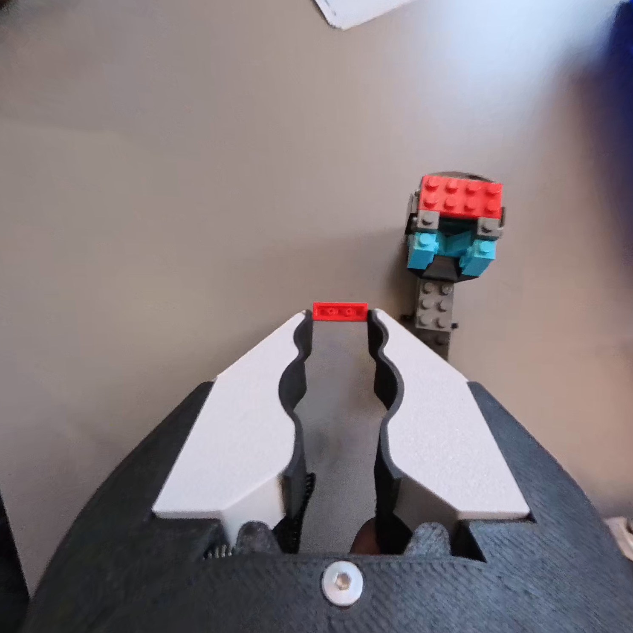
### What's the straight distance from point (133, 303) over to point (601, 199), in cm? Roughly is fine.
25

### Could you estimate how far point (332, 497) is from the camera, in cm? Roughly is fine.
14

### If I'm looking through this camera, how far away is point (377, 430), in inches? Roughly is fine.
6

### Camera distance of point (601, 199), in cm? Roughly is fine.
18

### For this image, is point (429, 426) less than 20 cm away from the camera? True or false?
true

